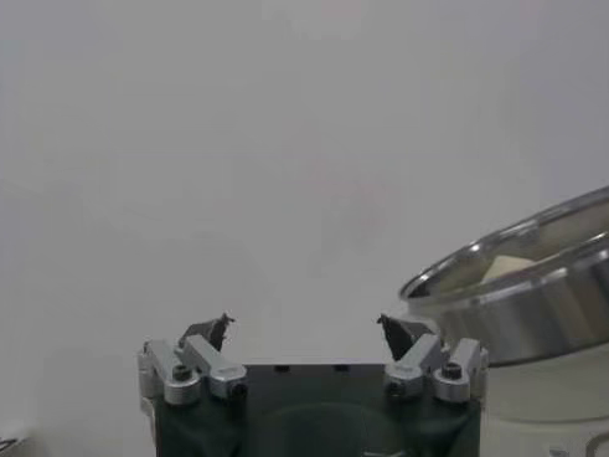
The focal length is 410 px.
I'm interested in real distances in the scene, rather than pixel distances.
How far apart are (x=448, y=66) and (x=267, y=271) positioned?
533mm

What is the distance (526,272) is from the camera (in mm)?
327

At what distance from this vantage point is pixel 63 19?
2.247 feet

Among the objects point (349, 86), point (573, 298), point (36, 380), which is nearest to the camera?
point (573, 298)

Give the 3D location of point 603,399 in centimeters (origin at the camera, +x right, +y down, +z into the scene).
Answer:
(22.5, 12.9, 31.7)

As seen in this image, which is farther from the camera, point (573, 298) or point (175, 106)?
point (175, 106)

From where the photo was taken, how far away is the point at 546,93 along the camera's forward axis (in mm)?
844

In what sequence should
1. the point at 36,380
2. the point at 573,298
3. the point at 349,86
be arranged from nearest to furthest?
the point at 573,298, the point at 36,380, the point at 349,86

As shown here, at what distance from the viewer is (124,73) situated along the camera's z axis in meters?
0.700

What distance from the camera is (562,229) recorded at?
52.0 centimetres

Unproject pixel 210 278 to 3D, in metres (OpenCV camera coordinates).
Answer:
(-0.164, 0.087, 0.697)

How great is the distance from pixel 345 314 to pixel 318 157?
28.7 cm

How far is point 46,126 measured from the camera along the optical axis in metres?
0.671

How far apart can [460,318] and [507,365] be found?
5.1 centimetres

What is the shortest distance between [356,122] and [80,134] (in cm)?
49.2

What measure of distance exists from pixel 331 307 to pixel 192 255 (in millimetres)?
259

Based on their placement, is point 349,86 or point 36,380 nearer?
point 36,380

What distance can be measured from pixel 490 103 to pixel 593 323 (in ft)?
2.027

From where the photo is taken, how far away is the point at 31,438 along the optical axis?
0.635 metres

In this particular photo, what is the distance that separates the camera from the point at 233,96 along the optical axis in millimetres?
734

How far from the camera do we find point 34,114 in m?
0.669

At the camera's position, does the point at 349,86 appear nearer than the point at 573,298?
No

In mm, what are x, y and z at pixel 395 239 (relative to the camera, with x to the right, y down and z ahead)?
(163, 19, 752)
